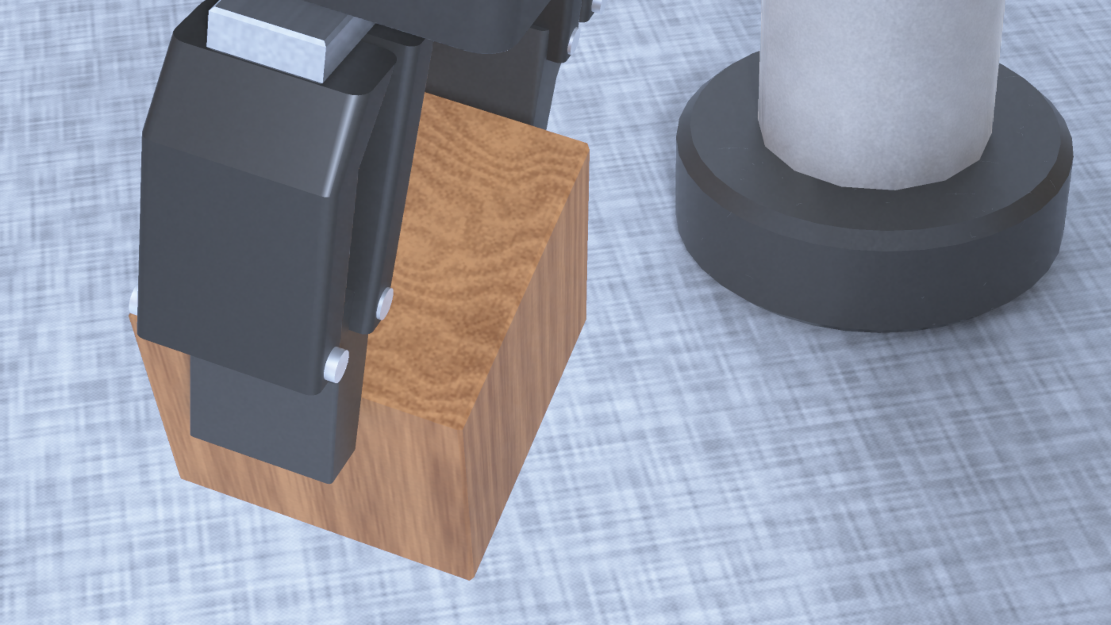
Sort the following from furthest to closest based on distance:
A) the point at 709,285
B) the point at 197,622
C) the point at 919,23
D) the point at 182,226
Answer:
the point at 709,285 > the point at 919,23 > the point at 197,622 > the point at 182,226

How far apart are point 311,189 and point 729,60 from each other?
1.655 ft

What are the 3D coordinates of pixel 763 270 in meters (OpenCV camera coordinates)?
(0.058, -0.012, 0.644)

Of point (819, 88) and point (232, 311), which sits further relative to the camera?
point (819, 88)

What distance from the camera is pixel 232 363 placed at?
0.972 ft

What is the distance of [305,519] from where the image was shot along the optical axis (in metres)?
0.371

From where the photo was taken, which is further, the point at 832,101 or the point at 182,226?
the point at 832,101

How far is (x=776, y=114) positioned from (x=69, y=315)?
0.691ft

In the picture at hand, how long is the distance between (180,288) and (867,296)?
0.368 metres

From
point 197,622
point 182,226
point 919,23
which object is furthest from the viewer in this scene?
point 919,23

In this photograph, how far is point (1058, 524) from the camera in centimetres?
58.2

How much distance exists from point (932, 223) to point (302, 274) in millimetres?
370

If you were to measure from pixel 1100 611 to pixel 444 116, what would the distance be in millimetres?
275

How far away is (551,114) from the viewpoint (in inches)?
29.26

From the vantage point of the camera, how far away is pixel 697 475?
0.601 m

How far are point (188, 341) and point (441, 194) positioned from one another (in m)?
0.059

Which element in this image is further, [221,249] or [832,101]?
[832,101]

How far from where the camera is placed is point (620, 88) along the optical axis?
0.755 meters

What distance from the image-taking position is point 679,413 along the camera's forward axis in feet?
2.037

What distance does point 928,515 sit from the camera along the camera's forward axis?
0.586 meters

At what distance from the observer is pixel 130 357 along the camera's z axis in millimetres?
647

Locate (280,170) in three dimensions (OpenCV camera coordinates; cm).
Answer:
(-3.3, -1.7, 27.6)

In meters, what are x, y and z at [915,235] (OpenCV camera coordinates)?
(0.098, -0.021, 0.626)
